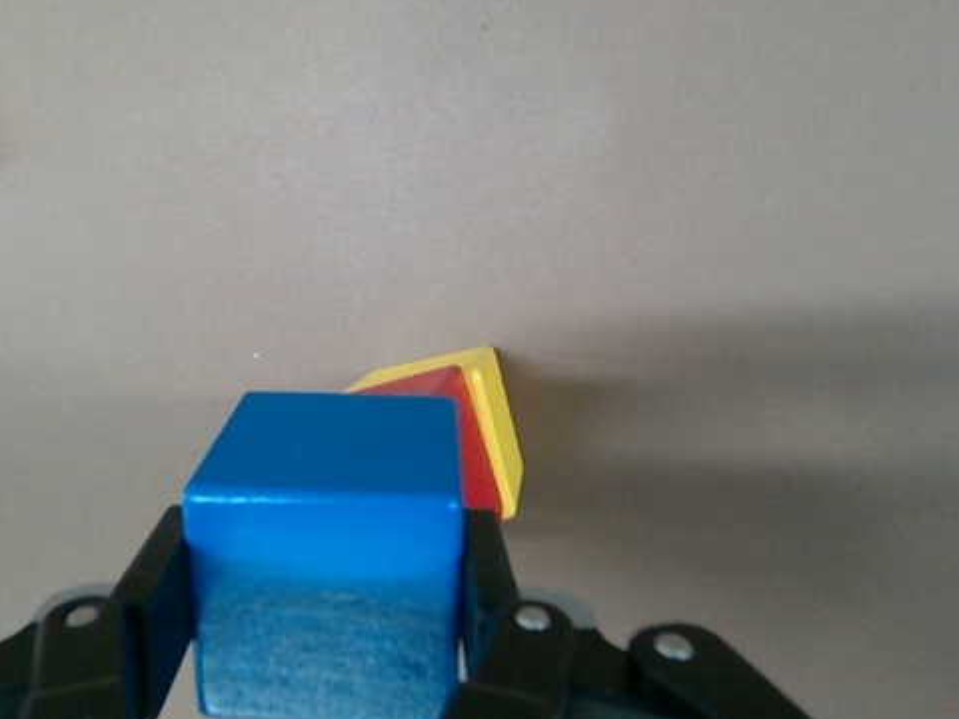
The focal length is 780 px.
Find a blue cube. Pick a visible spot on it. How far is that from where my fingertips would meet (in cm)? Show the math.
Where the fingertips would meet: at (335, 552), depth ≈ 16.4 cm
Blue cube: at (326, 584), depth ≈ 13.6 cm
Ahead = object depth − fingertip depth = 13.6 − 16.4 = -2.8 cm
Right of the fingertips ≈ 0.0 cm
Down from the fingertips ≈ -0.4 cm
Straight-line distance = √(ahead² + right² + down²) = √((-2.8)² + 0.0² + (-0.4)²) = 2.8 cm
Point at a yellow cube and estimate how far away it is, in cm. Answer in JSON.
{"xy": [500, 410], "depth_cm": 26.6}
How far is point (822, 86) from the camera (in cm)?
25.8
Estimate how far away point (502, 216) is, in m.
0.286
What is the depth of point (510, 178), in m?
0.285
